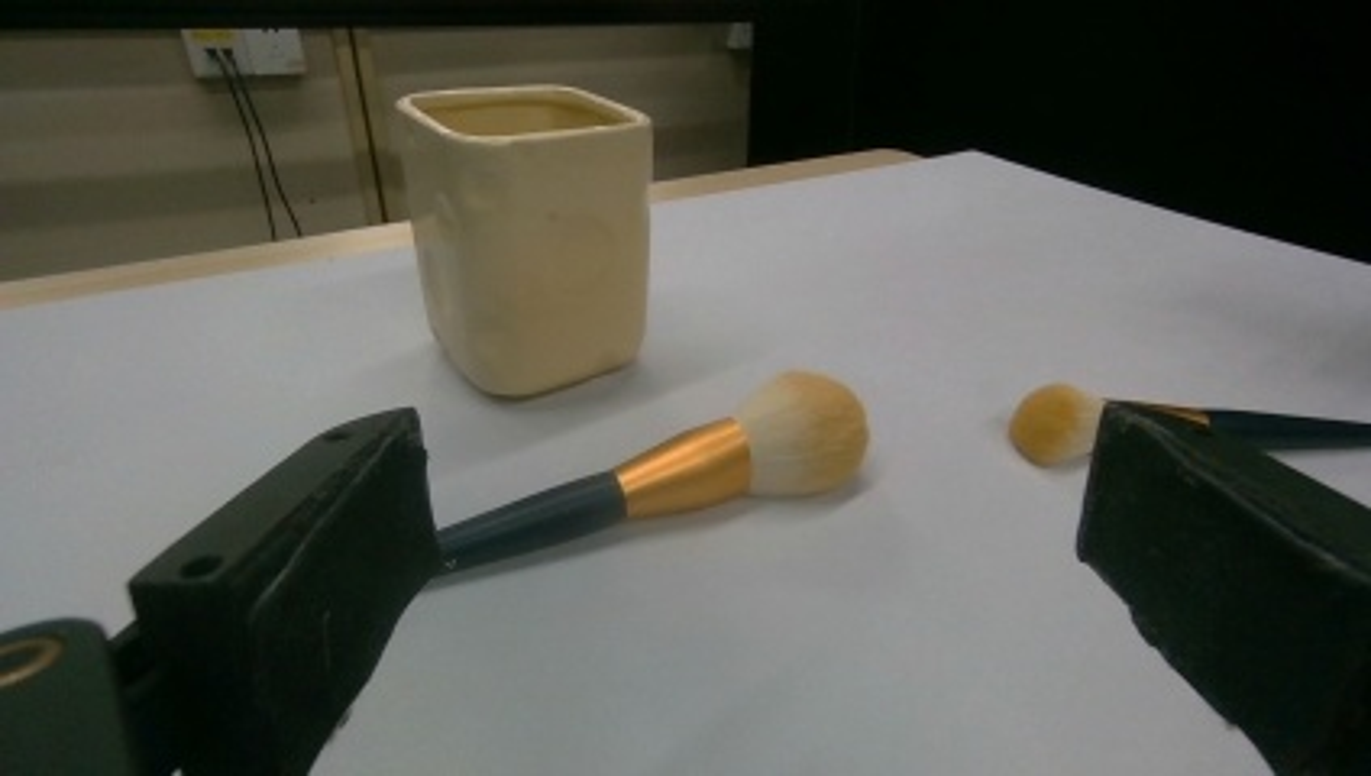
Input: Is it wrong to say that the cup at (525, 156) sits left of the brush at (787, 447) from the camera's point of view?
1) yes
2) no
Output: 2
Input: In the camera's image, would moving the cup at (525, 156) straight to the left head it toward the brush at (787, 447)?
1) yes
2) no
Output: 2
